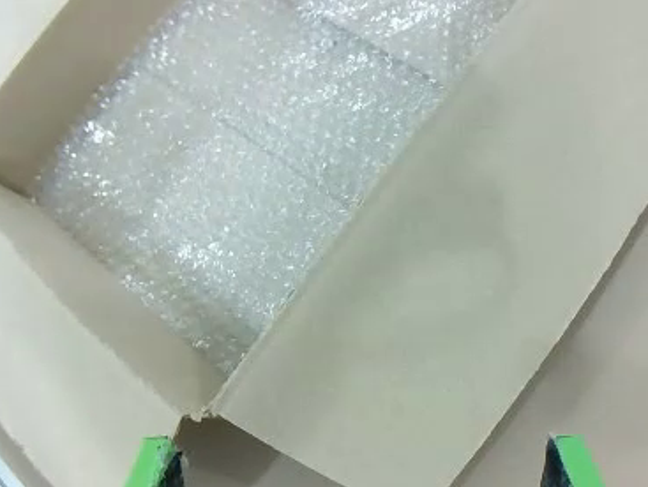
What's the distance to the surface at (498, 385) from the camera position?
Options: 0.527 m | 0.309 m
0.309 m
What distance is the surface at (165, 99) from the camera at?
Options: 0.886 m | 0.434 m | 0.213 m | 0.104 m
0.434 m
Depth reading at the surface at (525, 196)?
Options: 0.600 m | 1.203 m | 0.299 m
0.299 m
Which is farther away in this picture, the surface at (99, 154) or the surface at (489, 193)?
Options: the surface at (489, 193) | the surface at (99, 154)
the surface at (99, 154)
